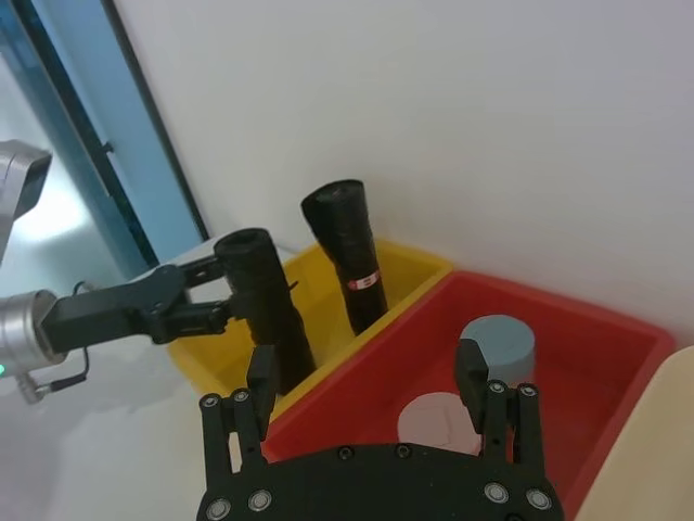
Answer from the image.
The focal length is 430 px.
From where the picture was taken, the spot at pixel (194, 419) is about 41.1 cm away.
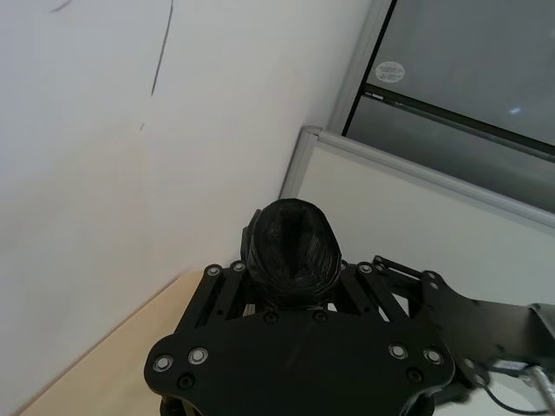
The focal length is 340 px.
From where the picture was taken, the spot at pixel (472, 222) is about 71.8 cm away.
